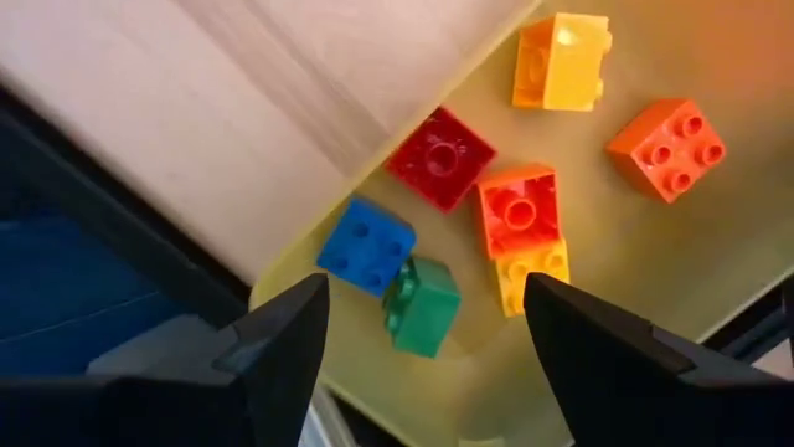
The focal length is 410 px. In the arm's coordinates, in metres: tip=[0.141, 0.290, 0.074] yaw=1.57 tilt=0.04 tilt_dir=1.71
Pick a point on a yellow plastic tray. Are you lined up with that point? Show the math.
Yellow plastic tray: pixel (620, 268)
Where the gripper would land: (412, 204)
Error right in the image ≈ 0.105 m
Error up in the image ≈ -0.035 m
Image right, in the arm's axes = (cos(yaw), sin(yaw)) = (cos(1.57), sin(1.57)) = (0.001, 1.000)
Image up, in the arm's axes = (-sin(yaw), cos(yaw)) = (-1.000, 0.001)
Move = error right · image right + error up · image up = 0.105 · (0.001, 1.000) + (-0.035) · (-1.000, 0.001) = (0.035, 0.105) m
New position = tip + move = (0.141, 0.290) + (0.035, 0.105) = (0.176, 0.395) m
Distance to move = √(0.035² + 0.105²) = 0.111 m
Lined up (within 0.02 m)? 0.111 ≥ 0.02, so no
